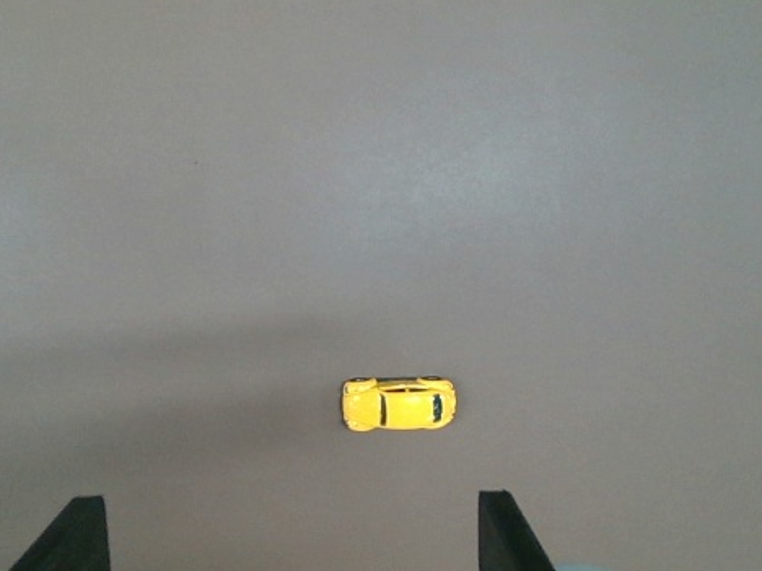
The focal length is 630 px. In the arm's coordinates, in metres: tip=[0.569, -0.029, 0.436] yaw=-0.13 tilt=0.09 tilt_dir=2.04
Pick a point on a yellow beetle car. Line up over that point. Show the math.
Yellow beetle car: pixel (393, 404)
Going straight down, the gripper lands at: (345, 315)
Offset right in the picture ≈ 0.043 m
Offset up in the picture ≈ -0.078 m
Picture right, in the arm's axes = (cos(yaw), sin(yaw)) = (cos(-0.13), sin(-0.13)) = (0.992, -0.130)
Picture up, in the arm's axes = (-sin(yaw), cos(yaw)) = (0.130, 0.992)
Move = offset right × picture right + offset up × picture up = 0.043 × (0.992, -0.130) + (-0.078) × (0.130, 0.992) = (0.033, -0.083) m
Goal = tip + move = (0.569, -0.029) + (0.033, -0.083) = (0.602, -0.112) m
Distance to move = √(0.033² + (-0.083)²) = 0.089 m
Lined up already (within 0.02 m)? 0.089 ≥ 0.02, so no
